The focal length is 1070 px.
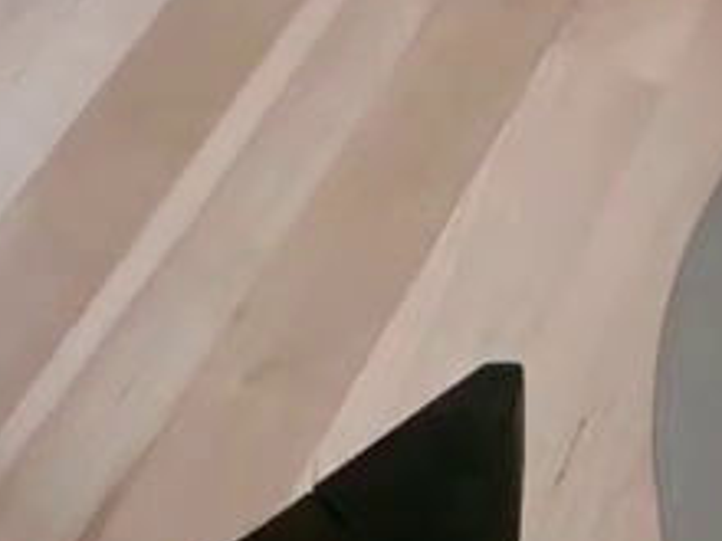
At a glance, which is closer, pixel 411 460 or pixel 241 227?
pixel 411 460

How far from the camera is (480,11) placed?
41.1 cm

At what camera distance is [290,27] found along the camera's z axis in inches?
16.59

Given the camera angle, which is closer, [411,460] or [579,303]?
[411,460]

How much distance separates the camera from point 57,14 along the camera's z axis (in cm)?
43.9

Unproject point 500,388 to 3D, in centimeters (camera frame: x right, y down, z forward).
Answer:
(1.4, 1.1, 10.2)

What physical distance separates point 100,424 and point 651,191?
7.98 inches

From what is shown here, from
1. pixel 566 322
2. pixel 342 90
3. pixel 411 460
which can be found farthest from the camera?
pixel 342 90

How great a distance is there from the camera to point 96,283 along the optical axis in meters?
0.401

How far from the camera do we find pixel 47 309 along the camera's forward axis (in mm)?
399

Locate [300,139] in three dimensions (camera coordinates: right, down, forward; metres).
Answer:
(-0.020, -0.048, 0.401)

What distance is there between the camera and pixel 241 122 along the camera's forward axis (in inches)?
16.07

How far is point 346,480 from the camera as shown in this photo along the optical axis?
0.083 metres

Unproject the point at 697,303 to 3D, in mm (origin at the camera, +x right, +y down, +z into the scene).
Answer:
(114, 11, 350)

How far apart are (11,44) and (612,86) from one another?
9.01 inches

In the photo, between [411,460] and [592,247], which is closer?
[411,460]

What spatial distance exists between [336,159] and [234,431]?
0.103 meters

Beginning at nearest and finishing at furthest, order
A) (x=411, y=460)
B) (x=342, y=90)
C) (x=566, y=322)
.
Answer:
1. (x=411, y=460)
2. (x=566, y=322)
3. (x=342, y=90)

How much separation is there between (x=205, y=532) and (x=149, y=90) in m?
0.167

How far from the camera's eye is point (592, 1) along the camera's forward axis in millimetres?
405

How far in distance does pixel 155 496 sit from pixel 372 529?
0.986 ft

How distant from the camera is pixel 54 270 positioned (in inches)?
15.96

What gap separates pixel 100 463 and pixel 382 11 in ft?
0.633
